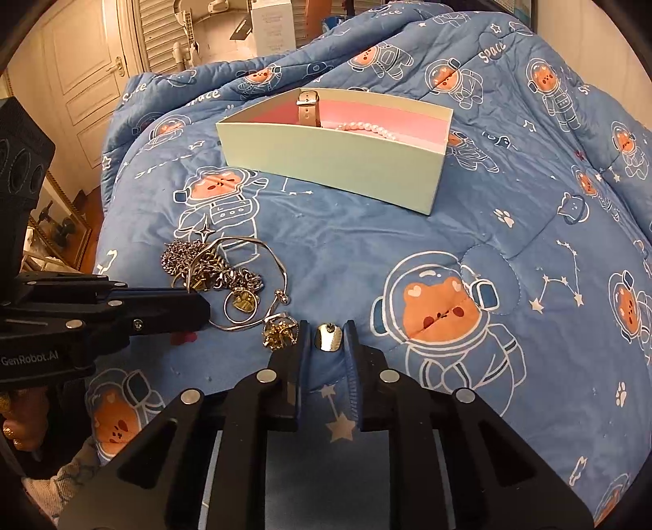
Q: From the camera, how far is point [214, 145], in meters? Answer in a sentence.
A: That's 0.261 metres.
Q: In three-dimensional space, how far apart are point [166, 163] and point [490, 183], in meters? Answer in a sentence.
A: It's about 0.355 metres.
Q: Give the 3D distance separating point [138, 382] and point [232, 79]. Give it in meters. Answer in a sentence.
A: I'd say 0.501 metres.
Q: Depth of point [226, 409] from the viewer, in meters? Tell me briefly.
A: About 0.065 metres.
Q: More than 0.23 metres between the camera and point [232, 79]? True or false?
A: True.
